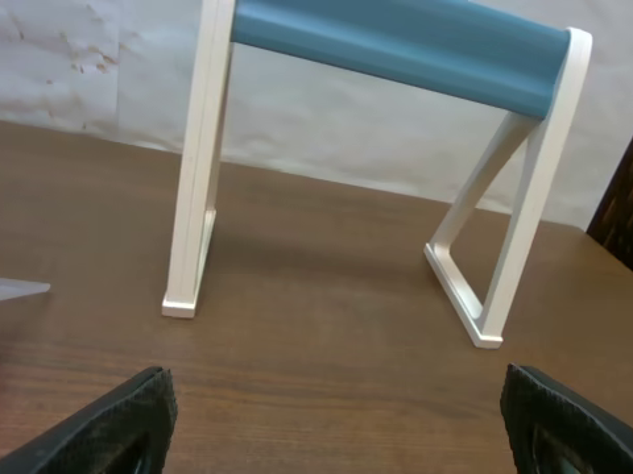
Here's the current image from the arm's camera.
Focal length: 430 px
**Please report the distance between the lens and point (15, 252). Round it.**
approx. 0.38 m

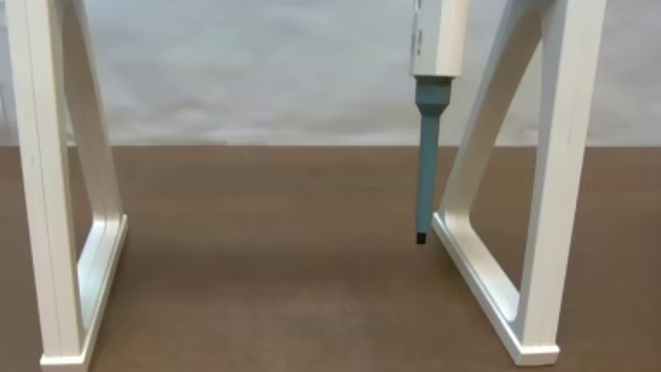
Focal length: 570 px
**Please report the distance between the lens and point (77, 108). Round it.**
approx. 0.36 m

